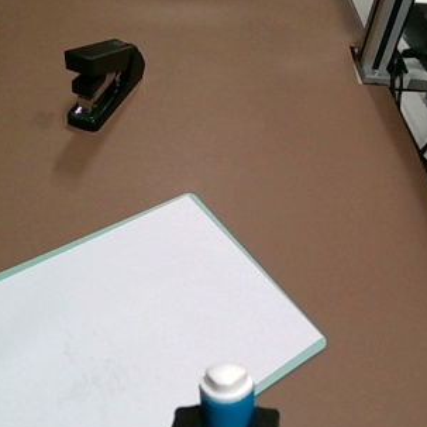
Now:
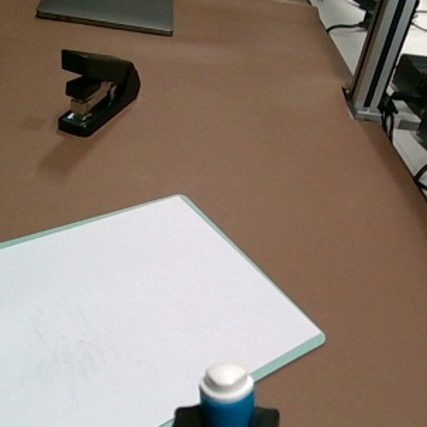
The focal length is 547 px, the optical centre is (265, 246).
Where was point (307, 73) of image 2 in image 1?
[315, 29]
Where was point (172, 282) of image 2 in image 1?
[185, 293]
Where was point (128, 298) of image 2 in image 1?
[146, 312]
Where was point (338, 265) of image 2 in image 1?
[341, 262]
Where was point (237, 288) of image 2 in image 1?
[245, 295]
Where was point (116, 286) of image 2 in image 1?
[134, 301]
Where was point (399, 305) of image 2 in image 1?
[397, 301]
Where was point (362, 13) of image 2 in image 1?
out of view
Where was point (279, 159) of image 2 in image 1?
[285, 143]
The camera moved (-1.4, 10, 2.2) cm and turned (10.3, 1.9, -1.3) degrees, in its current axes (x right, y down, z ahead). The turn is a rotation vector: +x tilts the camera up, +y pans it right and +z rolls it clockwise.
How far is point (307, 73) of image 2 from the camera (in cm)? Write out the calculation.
In image 1: (315, 29)
Lens distortion: small
With the camera's turn undone = (315, 29) rotated by (-10.3, -1.9, 1.3) degrees = (298, 138)
Parallax in y = 138 - 73 = 65 px
Pixels from centre = 138 - 246 = -108 px
Depth = (focal length * move down - pixels from centre * move ahead) / parallax = (547 * 10 - (-108) * 2.2) / 65 = (5470 - (-237.6)) / 65 = 5707.6 / 65 = 87.8 cm
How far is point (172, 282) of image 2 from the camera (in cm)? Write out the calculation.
In image 1: (185, 293)
Lens distortion: small
With the camera's turn undone = (185, 293) rotated by (-10.3, -1.9, 1.3) degrees = (161, 393)
Parallax in y = 393 - 282 = 111 px
Pixels from centre = 393 - 246 = 147 px
Depth = (focal length * move down - pixels from centre * move ahead) / parallax = (547 * 10 - 147 * 2.2) / 111 = (5470 - 323.4) / 111 = 5146.6 / 111 = 46.4 cm
